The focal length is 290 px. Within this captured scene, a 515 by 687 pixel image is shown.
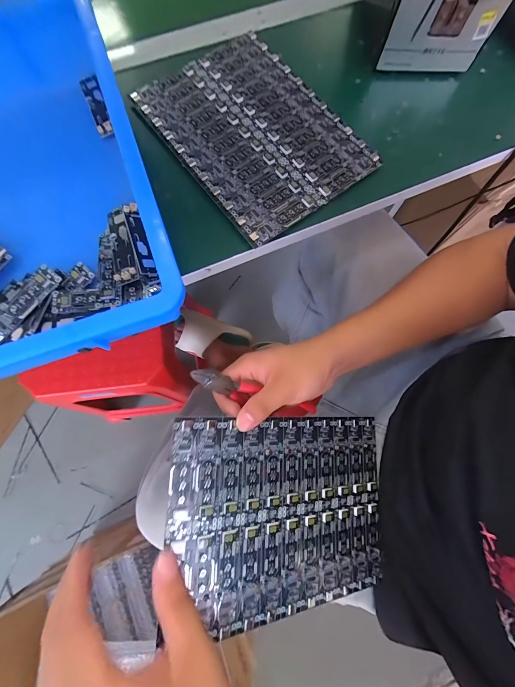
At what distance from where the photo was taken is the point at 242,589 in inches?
10.67

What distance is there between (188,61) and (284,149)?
0.18m

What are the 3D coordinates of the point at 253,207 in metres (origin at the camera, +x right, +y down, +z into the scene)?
(-0.005, -0.150, 0.323)

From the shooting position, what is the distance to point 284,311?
651mm

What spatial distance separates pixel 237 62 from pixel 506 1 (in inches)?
11.76

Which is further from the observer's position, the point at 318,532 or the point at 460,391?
the point at 318,532

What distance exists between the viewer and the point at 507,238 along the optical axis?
1.013 ft

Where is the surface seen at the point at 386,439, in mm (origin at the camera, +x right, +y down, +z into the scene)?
(161, 120, 365)

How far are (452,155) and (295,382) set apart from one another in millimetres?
339

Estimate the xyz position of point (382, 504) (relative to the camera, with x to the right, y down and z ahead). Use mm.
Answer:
(148, 191, 345)

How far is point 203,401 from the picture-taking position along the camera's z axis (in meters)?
0.71

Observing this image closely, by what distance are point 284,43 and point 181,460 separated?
0.53 metres

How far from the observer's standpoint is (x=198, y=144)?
340 millimetres

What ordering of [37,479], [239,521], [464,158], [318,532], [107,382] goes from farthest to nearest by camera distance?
[37,479], [107,382], [464,158], [318,532], [239,521]

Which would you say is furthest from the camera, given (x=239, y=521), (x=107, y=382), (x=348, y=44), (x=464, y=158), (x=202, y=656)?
(x=107, y=382)

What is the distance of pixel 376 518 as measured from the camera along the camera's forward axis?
353 millimetres

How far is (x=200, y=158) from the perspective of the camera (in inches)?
13.20

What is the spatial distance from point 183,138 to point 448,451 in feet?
1.44

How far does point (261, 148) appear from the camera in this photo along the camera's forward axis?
1.112ft

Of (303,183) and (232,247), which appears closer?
(303,183)

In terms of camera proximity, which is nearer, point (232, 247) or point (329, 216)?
point (329, 216)

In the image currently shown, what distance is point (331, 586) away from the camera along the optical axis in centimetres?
31.3

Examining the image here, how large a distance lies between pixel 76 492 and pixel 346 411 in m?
0.94
